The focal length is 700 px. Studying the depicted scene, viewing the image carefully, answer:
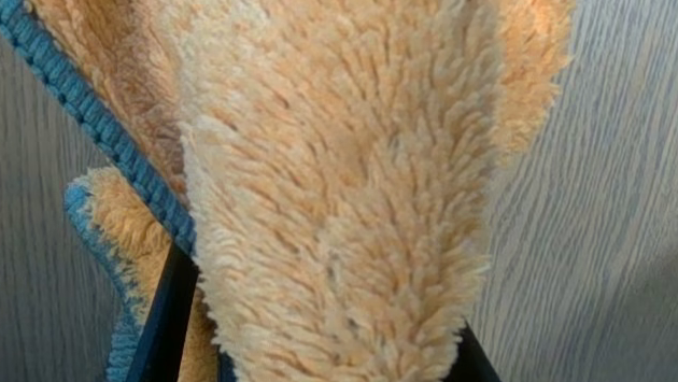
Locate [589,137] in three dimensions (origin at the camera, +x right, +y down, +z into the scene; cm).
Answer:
(14.7, -3.2, 44.8)

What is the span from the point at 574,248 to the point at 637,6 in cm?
15.3

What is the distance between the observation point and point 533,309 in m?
0.500

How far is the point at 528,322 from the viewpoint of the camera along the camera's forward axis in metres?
0.504

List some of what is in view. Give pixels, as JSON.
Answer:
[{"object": "cloth", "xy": [339, 155]}]

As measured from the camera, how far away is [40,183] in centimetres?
42.8

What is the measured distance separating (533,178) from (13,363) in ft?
1.260

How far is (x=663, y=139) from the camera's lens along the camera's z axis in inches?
17.95

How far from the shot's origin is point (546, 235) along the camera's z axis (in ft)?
1.561

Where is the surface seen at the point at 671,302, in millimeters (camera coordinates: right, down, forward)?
(223, 78, 512)

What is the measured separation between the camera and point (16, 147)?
0.418 m

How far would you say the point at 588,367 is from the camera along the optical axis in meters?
0.528

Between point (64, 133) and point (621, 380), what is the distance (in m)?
0.430

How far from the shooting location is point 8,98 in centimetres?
40.4

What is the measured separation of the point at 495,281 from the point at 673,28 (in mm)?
183
